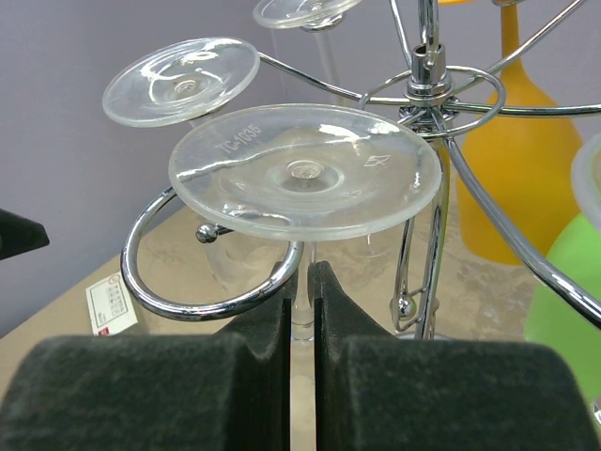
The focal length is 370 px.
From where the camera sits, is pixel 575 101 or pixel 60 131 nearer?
pixel 575 101

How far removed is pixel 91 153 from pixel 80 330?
0.27m

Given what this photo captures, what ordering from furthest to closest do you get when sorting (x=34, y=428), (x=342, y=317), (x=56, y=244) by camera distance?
(x=56, y=244)
(x=342, y=317)
(x=34, y=428)

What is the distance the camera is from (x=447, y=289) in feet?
1.50

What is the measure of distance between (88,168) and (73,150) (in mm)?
35

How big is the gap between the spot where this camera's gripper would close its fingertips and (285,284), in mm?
39

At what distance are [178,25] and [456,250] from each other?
571 mm

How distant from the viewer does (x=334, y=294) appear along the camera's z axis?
0.11 meters

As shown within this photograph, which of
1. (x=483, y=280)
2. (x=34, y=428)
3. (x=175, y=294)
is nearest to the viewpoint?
(x=34, y=428)

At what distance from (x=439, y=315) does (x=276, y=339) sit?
40.3cm

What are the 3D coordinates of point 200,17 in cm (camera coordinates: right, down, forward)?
(-18.5, -37.1, 63.5)

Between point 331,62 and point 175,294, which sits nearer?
point 175,294

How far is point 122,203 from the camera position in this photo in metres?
0.64

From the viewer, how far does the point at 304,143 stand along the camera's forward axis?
127mm

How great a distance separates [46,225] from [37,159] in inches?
4.10

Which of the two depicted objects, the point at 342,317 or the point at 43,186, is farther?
the point at 43,186

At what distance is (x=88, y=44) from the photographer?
1.735ft

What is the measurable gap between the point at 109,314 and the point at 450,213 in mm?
500

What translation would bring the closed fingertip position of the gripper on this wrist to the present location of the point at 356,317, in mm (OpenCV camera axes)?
(13, 5, -60)

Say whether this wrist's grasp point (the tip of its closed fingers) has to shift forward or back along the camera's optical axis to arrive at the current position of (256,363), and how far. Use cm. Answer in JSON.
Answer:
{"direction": "back", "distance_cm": 10.7}

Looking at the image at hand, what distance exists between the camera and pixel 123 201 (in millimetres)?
641

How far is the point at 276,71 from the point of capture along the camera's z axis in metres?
0.80

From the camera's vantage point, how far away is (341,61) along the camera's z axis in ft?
2.26

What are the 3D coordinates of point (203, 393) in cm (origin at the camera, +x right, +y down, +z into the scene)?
(-0.9, 1.4, 3.2)

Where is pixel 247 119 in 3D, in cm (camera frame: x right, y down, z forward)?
(-2.2, -4.0, 13.5)

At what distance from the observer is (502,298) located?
43.4 cm

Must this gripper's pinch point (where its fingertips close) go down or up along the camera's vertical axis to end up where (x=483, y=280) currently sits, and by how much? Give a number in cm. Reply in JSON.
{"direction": "down", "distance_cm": 4.6}
